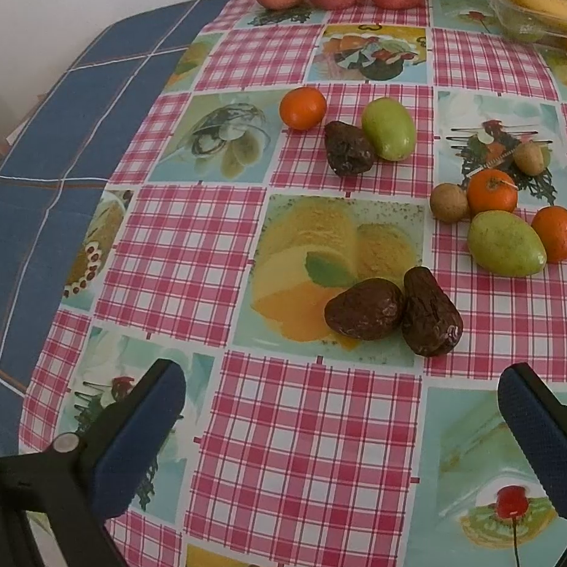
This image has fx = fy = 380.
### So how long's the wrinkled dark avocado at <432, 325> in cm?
4.5 cm.

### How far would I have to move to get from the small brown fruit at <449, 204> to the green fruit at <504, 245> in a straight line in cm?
Around 4.7 cm, point to point.

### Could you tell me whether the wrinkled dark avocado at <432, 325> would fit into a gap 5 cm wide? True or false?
True

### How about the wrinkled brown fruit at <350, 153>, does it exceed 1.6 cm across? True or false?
True

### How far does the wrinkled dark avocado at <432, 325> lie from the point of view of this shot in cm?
Depth: 19.2 cm.

